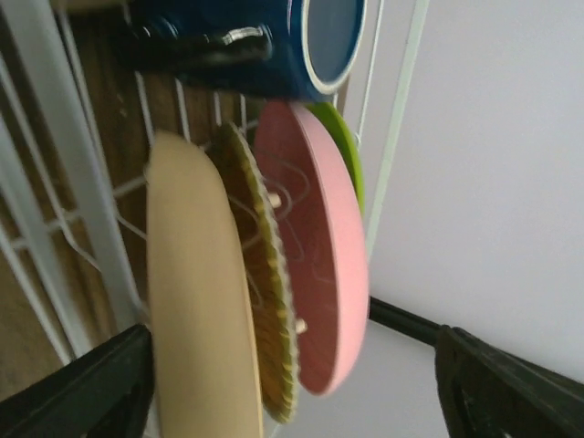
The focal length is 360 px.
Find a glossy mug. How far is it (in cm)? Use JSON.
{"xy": [275, 45], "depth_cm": 14.6}
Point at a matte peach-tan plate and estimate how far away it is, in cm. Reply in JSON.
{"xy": [196, 291], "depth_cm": 9.7}
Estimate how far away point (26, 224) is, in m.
0.17
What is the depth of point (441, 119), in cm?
48.6
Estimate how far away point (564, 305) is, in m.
0.50
